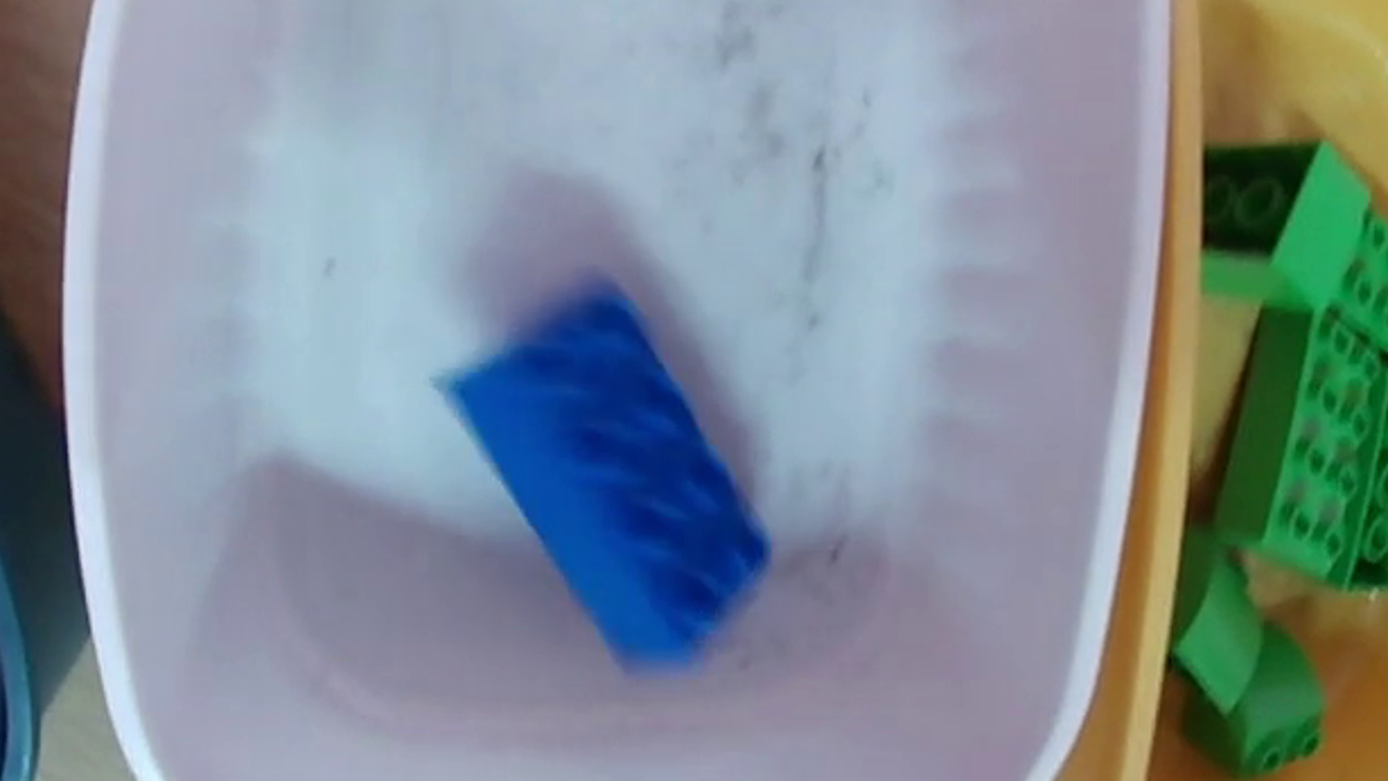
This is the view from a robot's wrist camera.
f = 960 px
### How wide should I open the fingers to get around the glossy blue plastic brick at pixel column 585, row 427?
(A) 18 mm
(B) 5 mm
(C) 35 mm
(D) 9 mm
(C)

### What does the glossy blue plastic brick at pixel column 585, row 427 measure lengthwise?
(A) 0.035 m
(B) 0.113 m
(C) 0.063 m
(C)

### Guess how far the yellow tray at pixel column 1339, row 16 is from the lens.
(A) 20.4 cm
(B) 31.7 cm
(A)

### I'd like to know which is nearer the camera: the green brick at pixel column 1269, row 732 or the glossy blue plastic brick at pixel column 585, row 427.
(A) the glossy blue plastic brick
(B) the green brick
(A)

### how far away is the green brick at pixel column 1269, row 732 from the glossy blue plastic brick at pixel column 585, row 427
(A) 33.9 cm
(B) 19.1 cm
(B)

